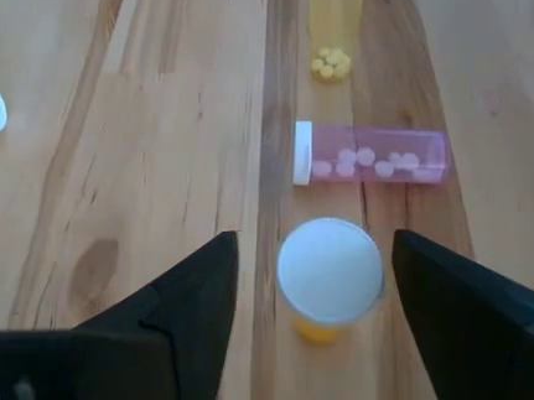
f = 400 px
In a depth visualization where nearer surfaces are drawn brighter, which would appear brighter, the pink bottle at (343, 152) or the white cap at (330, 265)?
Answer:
the white cap
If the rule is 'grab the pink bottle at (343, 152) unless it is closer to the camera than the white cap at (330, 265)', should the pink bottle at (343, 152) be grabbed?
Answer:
yes
